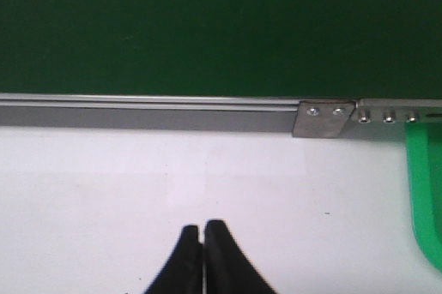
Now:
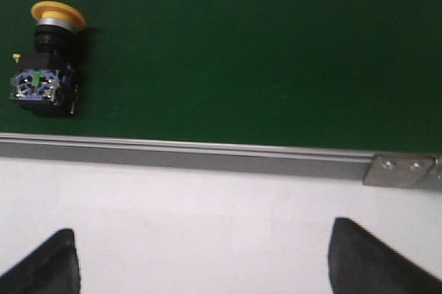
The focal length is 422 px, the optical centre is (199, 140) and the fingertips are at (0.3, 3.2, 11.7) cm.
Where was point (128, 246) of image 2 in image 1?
[58, 209]
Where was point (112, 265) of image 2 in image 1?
[42, 229]
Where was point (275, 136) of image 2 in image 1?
[204, 87]
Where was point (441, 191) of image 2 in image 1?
[365, 139]
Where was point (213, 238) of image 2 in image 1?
[147, 196]
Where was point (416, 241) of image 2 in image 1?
[341, 187]
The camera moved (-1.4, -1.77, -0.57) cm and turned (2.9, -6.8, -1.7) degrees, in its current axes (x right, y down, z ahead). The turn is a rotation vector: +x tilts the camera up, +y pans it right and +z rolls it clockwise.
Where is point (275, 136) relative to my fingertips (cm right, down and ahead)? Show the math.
In image 1: (204, 87)
Lens distortion: small
Without the rotation = (204, 87) rotated by (-2.9, 6.8, 1.7) degrees = (256, 109)
Parallax in y = 109 - 136 = -27 px
Pixels from centre = 109 - 140 = -31 px
Depth = (focal length · move down - pixels from centre · move ahead) / parallax = (422 · (-1.77) - (-31) · (-0.57)) / (-27) = (-746.94 - 17.67) / (-27) = -764.61 / (-27) = 28.3 cm
Right of the camera = (x - centre x) · depth / focal length = (275 - 199) · 28.3 / 422 = 5.1 cm
Down from the camera = (y - centre y) · depth / focal length = (136 - 140) · 28.3 / 422 = -0.3 cm
From the fingertips = (right, down, depth) - fingertips = (5.1, -0.3, 28.3) - (0.3, 3.2, 11.7) = (4.8, -3.5, 16.6) cm
Would the fingertips close on that exact spot? no
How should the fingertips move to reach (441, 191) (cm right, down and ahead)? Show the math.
In image 1: (365, 139)
Lens distortion: small
Without the rotation = (365, 139) rotated by (-2.9, 6.8, 1.7) degrees = (426, 167)
Parallax in y = 167 - 191 = -24 px
Pixels from centre = 167 - 140 = 27 px
Depth = (focal length · move down - pixels from centre · move ahead) / parallax = (422 · (-1.77) - 27 · (-0.57)) / (-24) = (-746.94 - (-15.39)) / (-24) = -731.55 / (-24) = 30.5 cm
Right of the camera ≈ 17.3 cm
Down from the camera ≈ 3.7 cm
From the fingertips = (right, down, depth) - fingertips = (17.3, 3.7, 30.5) - (0.3, 3.2, 11.7) = (17.0, 0.5, 18.8) cm
Would the fingertips close on that exact spot? no
